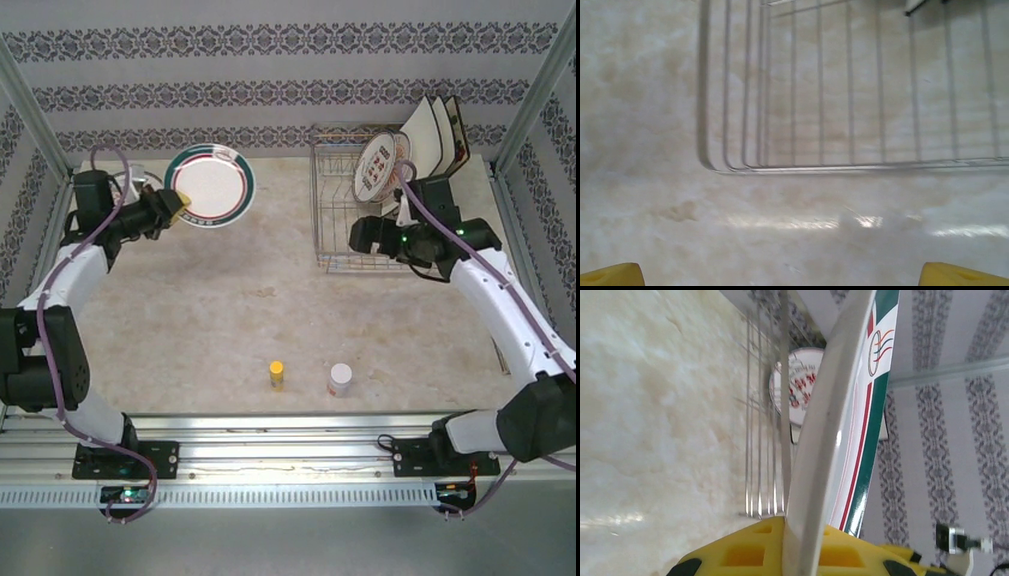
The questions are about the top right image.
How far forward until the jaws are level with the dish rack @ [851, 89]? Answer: 9.8 in
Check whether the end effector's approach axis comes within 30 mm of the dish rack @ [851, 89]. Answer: No
